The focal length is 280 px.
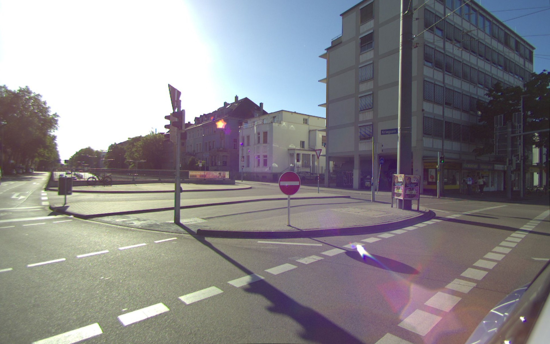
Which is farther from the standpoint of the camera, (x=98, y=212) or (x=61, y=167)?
(x=61, y=167)

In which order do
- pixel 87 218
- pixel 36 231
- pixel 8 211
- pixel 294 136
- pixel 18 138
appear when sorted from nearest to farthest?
pixel 36 231, pixel 87 218, pixel 8 211, pixel 294 136, pixel 18 138

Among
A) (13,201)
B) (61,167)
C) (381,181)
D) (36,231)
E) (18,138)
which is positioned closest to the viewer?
(36,231)

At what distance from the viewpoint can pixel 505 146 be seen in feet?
78.9

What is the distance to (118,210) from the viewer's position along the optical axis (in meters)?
10.1

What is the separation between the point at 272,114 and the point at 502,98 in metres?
30.9

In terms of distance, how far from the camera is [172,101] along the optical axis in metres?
8.37

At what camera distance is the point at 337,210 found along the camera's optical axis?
9.09m

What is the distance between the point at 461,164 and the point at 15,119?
79867 millimetres

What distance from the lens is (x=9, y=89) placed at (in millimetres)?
60086

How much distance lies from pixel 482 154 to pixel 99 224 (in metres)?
30.9

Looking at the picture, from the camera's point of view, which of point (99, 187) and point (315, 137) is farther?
point (315, 137)

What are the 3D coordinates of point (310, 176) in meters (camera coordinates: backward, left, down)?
(-43.51, -5.95, 1.11)

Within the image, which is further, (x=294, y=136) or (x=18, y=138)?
(x=18, y=138)

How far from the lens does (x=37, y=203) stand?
13.0 meters

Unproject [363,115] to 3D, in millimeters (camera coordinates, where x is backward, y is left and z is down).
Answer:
(-30200, -9785, -5451)

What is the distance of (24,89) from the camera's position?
64.6 metres

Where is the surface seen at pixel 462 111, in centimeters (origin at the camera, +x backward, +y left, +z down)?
(-2864, -1927, -557)

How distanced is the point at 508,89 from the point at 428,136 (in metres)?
11.0

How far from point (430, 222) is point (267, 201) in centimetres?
683

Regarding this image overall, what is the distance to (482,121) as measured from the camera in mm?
31019

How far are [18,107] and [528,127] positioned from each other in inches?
3427

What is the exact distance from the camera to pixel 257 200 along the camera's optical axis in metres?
13.9
